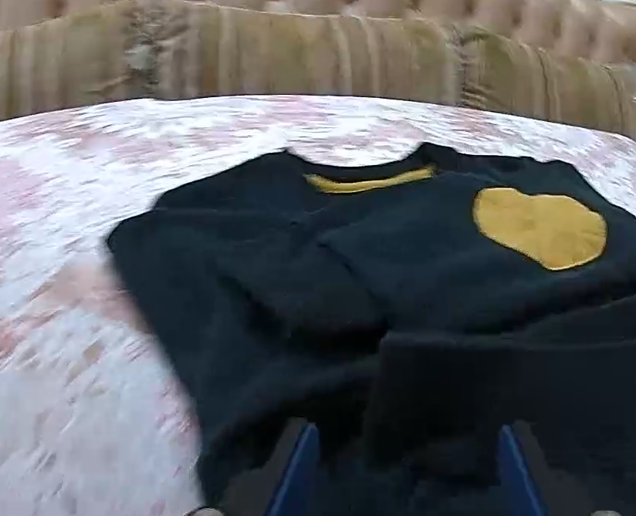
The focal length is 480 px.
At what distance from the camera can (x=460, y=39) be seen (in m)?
0.805

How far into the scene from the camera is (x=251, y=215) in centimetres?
24.4

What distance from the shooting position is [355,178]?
32.6 centimetres

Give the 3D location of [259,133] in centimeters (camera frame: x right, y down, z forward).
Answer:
(-5.2, -10.8, 40.0)

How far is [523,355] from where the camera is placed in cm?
13.2

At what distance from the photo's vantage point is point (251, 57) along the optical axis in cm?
65.8

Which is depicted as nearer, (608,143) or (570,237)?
(570,237)

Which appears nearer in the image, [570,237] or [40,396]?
[40,396]

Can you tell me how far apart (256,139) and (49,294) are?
0.220 metres

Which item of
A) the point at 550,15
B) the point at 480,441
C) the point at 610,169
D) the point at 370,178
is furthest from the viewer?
the point at 550,15

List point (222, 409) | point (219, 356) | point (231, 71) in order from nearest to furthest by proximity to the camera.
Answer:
point (222, 409), point (219, 356), point (231, 71)

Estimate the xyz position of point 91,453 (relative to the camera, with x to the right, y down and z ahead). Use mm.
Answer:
(-91, 71, 158)

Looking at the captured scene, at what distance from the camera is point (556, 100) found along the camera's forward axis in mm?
854

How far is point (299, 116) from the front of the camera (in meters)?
0.441

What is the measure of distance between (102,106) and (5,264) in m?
0.247

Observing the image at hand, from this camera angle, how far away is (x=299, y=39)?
0.686 meters

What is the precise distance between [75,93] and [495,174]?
0.584 metres

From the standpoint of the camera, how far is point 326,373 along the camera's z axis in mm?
166

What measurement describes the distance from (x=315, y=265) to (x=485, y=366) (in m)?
0.096

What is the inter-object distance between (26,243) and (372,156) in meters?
0.271

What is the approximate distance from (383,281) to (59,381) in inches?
5.95

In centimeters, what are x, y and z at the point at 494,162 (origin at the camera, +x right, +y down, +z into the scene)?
(14.1, -8.1, 36.4)

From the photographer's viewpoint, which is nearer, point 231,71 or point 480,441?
point 480,441
